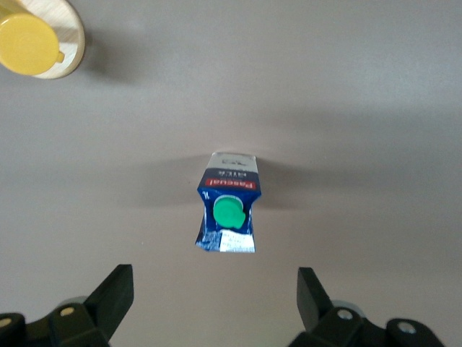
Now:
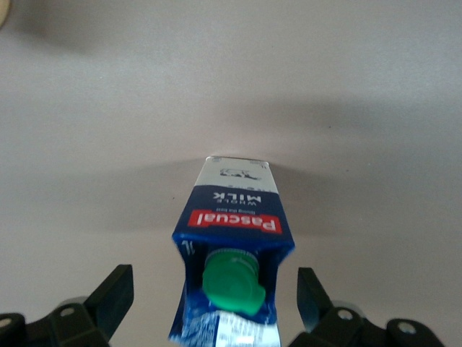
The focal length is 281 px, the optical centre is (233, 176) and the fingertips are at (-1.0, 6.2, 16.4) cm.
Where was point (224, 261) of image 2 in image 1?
[224, 201]
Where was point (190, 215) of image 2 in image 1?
[205, 180]
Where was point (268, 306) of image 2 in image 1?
[247, 225]
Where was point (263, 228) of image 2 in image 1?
[245, 186]
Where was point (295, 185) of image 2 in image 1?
[274, 172]
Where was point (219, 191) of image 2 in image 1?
[221, 170]
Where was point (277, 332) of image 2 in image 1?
[252, 240]
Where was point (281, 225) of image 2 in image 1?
[255, 185]
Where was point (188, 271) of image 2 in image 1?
[206, 208]
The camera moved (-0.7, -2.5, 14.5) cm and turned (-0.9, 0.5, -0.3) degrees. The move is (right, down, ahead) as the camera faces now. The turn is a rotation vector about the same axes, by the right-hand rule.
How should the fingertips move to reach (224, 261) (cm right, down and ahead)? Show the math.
Match in image 1: (224, 201)
Lens distortion: small
Without the rotation = (224, 201) rotated by (0.9, -0.5, 0.3) degrees = (221, 197)
Parallax in y = 197 − 261 = -64 px
Pixels from centre = 197 − 176 = 21 px
Depth = (focal length × move down − pixels from centre × move ahead) / parallax = (281 × (-2.5) − 21 × 14.5) / (-64) = (-702.5 − 304.5) / (-64) = -1007 / (-64) = 15.7 cm
Right of the camera = (x − centre x) × depth / focal length = (224 − 233) × 15.7 / 281 = -0.5 cm
Down from the camera = (y − centre y) × depth / focal length = (261 − 176) × 15.7 / 281 = 4.7 cm
From the fingertips = (right, down, depth) − fingertips = (-0.5, 4.7, 15.7) − (-1.0, 6.2, 16.4) = (0.5, -1.5, -0.7) cm
Between the fingers? maybe
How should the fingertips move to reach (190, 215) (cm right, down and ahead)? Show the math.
Match in image 1: (205, 180)
Lens distortion: small
Without the rotation = (205, 180) rotated by (0.9, -0.5, 0.3) degrees = (203, 175)
Parallax in y = 175 − 215 = -40 px
Pixels from centre = 175 − 176 = -1 px
Depth = (focal length × move down − pixels from centre × move ahead) / parallax = (281 × (-2.5) − (-1) × 14.5) / (-40) = (-702.5 − (-14.5)) / (-40) = -688 / (-40) = 17.2 cm
Right of the camera = (x − centre x) × depth / focal length = (190 − 233) × 17.2 / 281 = -2.6 cm
Down from the camera = (y − centre y) × depth / focal length = (215 − 176) × 17.2 / 281 = 2.4 cm
From the fingertips = (right, down, depth) − fingertips = (-2.6, 2.4, 17.2) − (-1.0, 6.2, 16.4) = (-1.6, -3.8, 0.8) cm
Between the fingers? no
